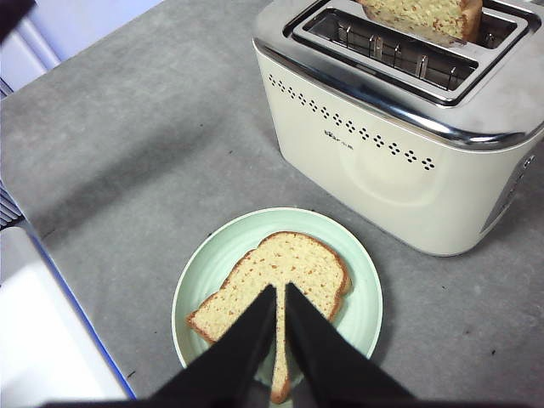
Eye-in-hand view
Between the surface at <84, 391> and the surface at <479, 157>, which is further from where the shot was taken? surface at <84, 391>
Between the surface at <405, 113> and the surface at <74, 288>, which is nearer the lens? surface at <405, 113>
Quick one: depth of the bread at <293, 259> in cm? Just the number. 38.9
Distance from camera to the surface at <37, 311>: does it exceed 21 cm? yes
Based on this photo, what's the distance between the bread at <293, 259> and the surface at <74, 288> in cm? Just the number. 25.3
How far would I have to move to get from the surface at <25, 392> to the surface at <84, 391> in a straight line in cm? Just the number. 6.6
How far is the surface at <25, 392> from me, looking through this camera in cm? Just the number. 38.2
